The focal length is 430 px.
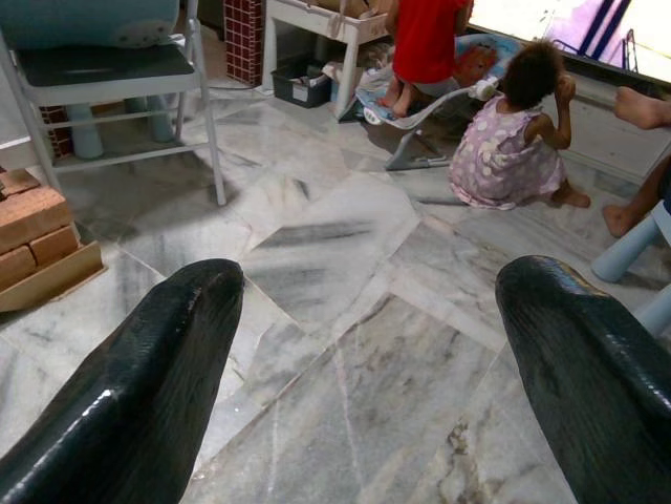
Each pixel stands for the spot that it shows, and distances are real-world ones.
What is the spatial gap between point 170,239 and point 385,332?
0.63m

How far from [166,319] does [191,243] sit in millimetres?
1148

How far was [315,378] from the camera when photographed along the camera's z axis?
0.91m

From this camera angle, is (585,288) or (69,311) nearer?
(585,288)

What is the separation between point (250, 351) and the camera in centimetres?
93.5

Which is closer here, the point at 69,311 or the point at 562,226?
the point at 69,311

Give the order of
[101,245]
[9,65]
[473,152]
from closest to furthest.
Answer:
[9,65] < [101,245] < [473,152]

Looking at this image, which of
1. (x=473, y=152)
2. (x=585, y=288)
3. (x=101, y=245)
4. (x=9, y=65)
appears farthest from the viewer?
(x=473, y=152)

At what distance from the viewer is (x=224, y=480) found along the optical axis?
746 mm

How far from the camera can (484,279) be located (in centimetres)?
119.6

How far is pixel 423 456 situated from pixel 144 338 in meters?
0.88

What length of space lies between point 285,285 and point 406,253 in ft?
1.22

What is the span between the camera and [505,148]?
1.35 metres

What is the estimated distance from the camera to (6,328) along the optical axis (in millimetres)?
901

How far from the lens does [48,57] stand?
0.96 meters

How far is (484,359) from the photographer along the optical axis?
3.275ft

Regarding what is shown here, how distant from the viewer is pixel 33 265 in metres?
0.93

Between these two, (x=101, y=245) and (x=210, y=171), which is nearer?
(x=101, y=245)

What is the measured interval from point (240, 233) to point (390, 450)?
692 mm

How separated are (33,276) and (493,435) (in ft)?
3.38

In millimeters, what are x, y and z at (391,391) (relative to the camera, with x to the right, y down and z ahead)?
(119, 304, 910)

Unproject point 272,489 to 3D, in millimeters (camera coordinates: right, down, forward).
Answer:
(-113, 424, 747)

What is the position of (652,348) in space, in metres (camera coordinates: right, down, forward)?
(0.047, 0.015, 0.063)
